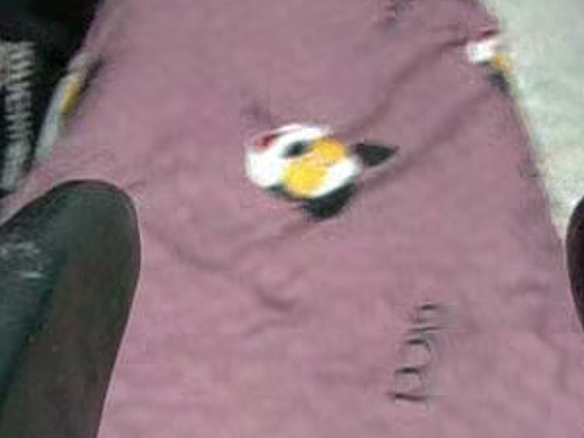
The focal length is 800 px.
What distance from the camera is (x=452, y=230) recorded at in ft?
2.099

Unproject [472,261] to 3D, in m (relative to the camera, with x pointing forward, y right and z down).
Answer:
(0.614, 0.140, 0.033)

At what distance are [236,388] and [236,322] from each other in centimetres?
5.7

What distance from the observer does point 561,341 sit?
1.849ft

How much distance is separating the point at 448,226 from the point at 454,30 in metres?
0.354

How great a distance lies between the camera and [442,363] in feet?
1.742

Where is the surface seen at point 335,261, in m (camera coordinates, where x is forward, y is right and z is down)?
(0.595, 0.033, 0.032)

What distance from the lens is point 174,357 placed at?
0.509 m

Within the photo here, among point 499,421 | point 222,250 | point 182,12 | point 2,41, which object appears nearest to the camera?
point 499,421

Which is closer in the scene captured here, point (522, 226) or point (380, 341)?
point (380, 341)

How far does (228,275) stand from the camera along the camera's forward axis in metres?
0.575

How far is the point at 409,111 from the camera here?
765mm

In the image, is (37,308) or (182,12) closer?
(37,308)

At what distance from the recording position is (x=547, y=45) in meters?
1.005

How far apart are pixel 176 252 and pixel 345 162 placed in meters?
0.182

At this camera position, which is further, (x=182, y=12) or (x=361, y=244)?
(x=182, y=12)

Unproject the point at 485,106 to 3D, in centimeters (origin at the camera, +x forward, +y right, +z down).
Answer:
(79.9, 19.8, -11.5)

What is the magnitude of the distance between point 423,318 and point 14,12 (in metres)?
0.675

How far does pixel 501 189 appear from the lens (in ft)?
2.282

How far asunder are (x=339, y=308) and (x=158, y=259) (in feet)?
0.442

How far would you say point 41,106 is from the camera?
98.8 centimetres

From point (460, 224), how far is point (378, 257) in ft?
0.289

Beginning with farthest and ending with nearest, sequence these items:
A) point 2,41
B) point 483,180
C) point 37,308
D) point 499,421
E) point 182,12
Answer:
point 2,41 > point 182,12 > point 483,180 > point 499,421 > point 37,308
